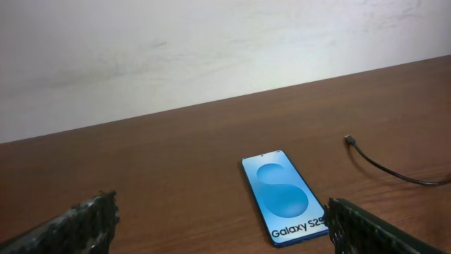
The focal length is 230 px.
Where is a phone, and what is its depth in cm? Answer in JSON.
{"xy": [292, 211], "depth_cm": 28.3}
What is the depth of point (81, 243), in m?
0.075
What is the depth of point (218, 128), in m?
0.502
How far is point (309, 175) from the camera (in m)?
0.341
